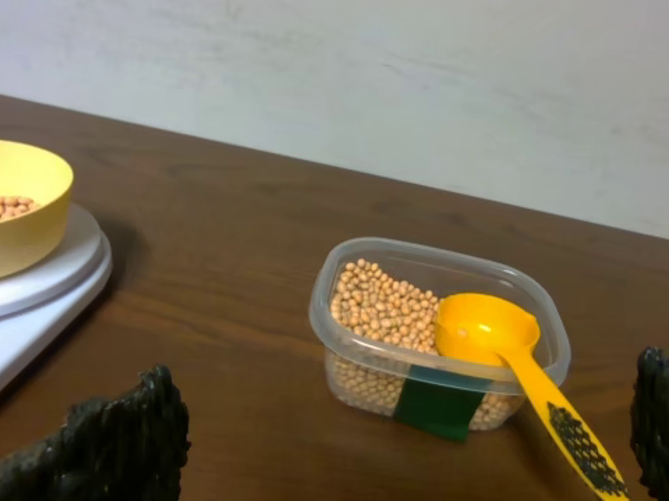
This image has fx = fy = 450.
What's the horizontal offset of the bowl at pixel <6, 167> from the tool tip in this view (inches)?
About 10.6 in left.
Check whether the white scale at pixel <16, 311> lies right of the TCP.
No.
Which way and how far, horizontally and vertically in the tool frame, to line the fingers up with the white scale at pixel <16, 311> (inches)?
Move the gripper 8.9 in left and 2.8 in down.
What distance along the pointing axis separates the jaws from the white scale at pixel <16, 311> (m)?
Something like 0.151 m.
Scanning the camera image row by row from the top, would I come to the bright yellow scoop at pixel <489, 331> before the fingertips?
Yes.
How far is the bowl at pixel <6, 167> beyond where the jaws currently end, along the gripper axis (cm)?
Something like 22.7 cm.
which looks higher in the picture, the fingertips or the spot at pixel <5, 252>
The spot at pixel <5, 252> is higher in the picture.
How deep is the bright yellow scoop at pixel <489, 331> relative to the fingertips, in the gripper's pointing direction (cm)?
About 16.6 cm along the axis.
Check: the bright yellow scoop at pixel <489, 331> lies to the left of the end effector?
No.
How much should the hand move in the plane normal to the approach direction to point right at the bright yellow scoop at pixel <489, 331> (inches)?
Go 2.3 in right and 3.7 in down.
